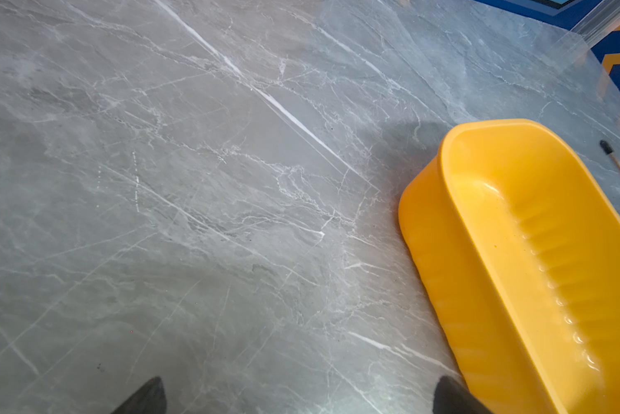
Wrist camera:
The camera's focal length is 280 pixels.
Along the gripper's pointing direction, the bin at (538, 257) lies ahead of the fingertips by 162 millimeters.
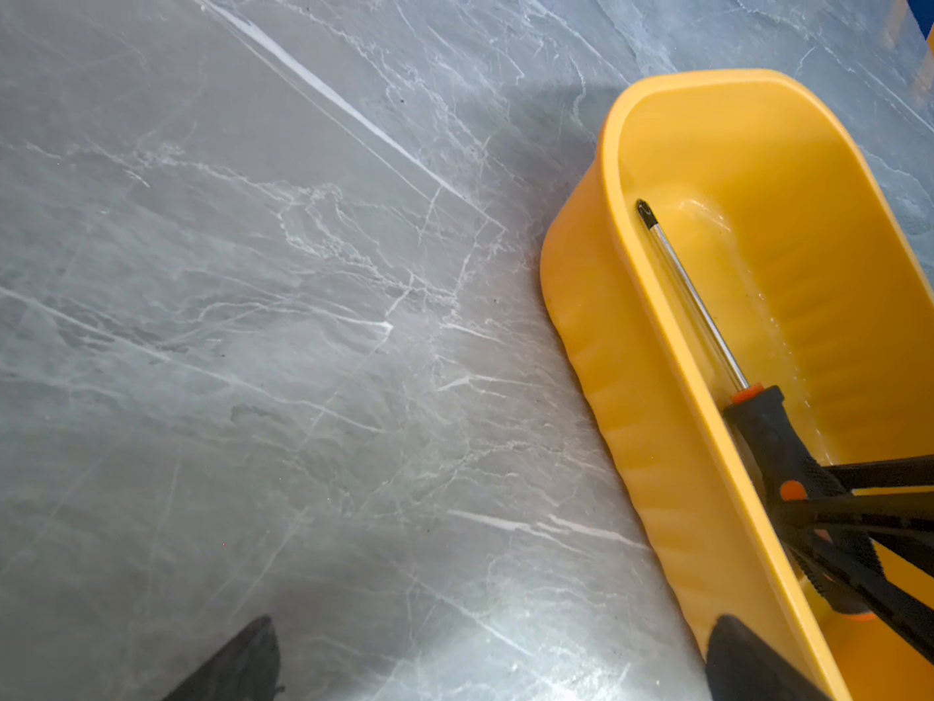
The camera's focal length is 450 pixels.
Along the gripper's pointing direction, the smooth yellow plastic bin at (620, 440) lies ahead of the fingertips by 85 millimeters.
